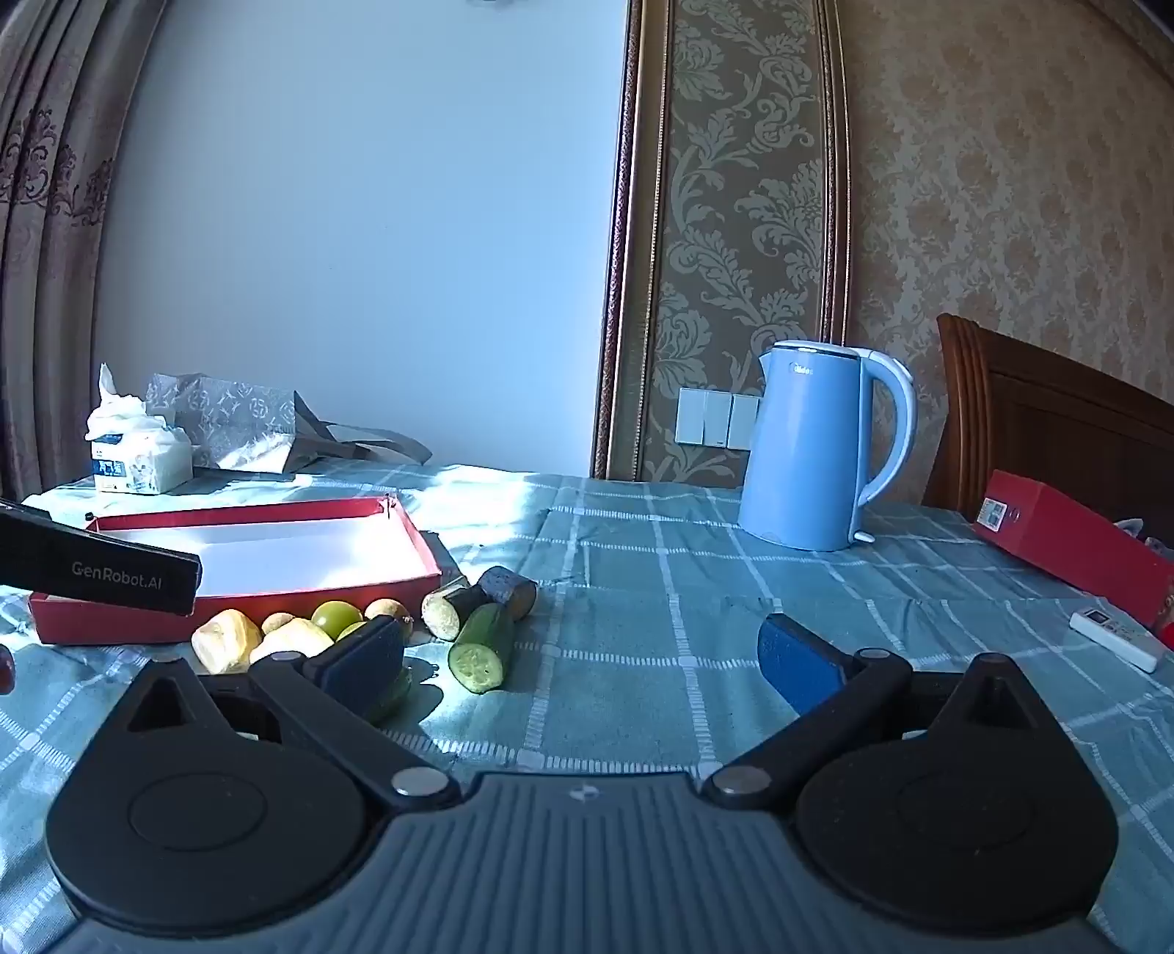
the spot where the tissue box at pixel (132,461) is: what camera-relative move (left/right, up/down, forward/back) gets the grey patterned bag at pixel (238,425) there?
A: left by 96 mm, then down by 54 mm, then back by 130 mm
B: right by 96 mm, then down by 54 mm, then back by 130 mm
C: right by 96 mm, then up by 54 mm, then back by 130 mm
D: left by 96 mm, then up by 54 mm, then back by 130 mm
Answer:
A
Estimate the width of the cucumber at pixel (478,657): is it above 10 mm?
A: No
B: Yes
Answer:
B
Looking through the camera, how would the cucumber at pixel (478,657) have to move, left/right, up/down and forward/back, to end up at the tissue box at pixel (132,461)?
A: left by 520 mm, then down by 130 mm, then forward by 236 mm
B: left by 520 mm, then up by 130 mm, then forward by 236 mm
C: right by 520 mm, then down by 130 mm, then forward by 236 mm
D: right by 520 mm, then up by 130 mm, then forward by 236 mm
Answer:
B
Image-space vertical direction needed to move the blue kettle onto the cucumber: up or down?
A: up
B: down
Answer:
B
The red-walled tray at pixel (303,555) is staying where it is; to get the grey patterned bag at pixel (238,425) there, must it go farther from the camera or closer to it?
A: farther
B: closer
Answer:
B
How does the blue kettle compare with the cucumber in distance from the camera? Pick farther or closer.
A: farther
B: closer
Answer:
A
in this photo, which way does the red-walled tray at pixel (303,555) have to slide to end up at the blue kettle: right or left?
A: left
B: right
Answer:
B
